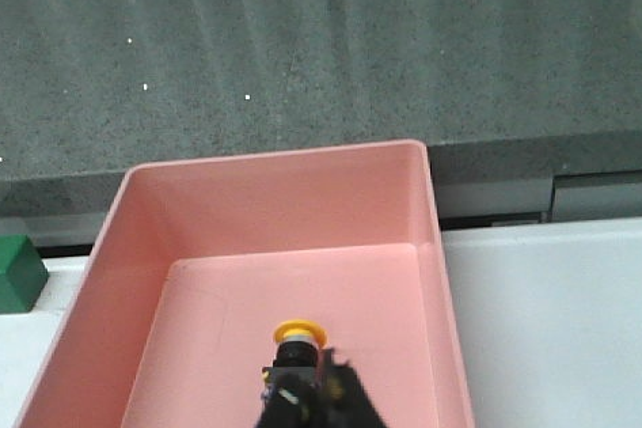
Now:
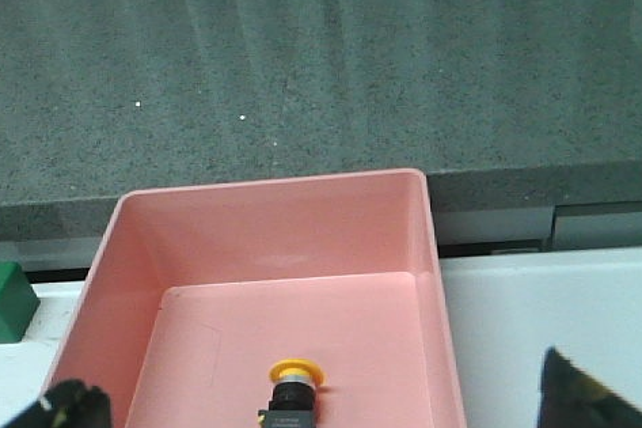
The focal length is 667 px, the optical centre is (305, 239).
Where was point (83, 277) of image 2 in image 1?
[90, 250]
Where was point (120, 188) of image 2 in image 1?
[127, 162]
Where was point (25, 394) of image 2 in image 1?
[34, 360]
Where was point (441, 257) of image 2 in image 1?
[443, 229]
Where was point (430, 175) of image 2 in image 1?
[431, 147]
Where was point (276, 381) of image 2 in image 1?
[280, 340]
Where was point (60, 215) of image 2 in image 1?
[69, 189]
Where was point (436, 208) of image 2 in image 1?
[437, 180]
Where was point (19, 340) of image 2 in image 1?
[29, 310]
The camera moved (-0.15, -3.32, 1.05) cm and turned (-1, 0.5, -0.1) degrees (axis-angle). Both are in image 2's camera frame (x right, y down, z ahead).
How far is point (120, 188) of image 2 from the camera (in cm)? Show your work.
Match in image 1: (127, 162)
Lens distortion: small
With the camera's turn undone = (127, 162) rotated by (1, -0.5, 0.1) degrees = (121, 150)
Shift in y = 150 - 188 = -38 px
Pixels from centre = 150 - 239 = -89 px
Depth = (focal length × move down - pixels from centre × move ahead) / shift = (667 × (-3.32) - (-89) × 1.05) / (-38) = (-2214.44 - (-93.45)) / (-38) = -2120.99 / (-38) = 55.8 cm
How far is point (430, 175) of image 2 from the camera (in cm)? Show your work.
Match in image 1: (431, 147)
Lens distortion: small
With the camera's turn undone = (431, 147) rotated by (1, -0.5, 0.1) degrees = (425, 135)
Shift in y = 135 - 175 = -40 px
Pixels from centre = 135 - 239 = -104 px
Depth = (focal length × move down - pixels from centre × move ahead) / shift = (667 × (-3.32) - (-104) × 1.05) / (-40) = (-2214.44 - (-109.2)) / (-40) = -2105.24 / (-40) = 52.6 cm
